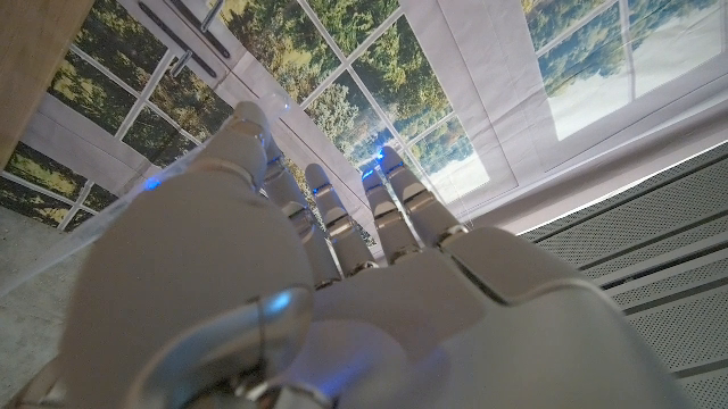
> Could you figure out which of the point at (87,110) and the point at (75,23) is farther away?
point at (87,110)
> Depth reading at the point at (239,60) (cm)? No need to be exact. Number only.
43
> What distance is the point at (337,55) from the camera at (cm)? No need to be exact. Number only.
44
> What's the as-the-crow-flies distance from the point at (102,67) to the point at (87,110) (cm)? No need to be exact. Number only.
10
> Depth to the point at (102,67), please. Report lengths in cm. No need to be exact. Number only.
43
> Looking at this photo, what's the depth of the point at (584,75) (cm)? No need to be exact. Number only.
46
